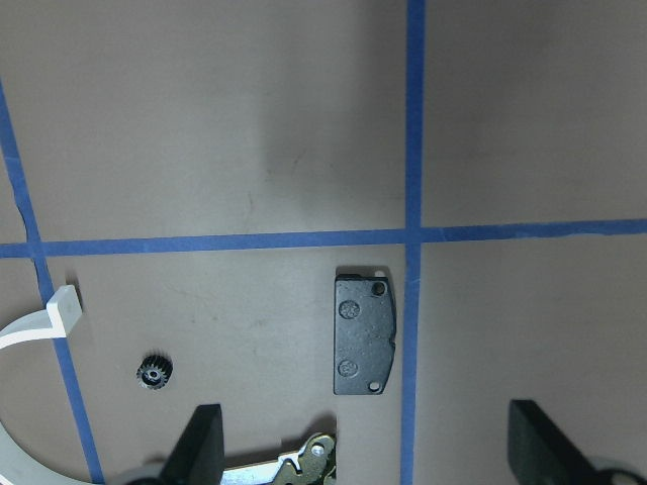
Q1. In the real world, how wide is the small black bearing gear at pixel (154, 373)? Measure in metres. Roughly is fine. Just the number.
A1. 0.02

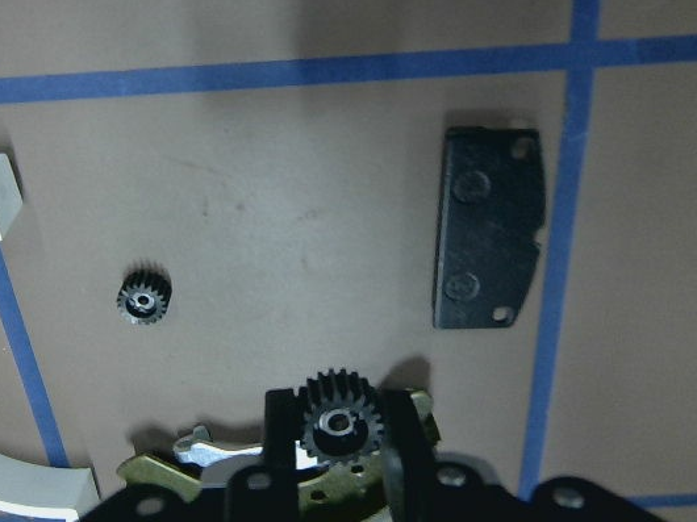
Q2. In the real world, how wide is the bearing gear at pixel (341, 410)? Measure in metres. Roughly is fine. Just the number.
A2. 0.02

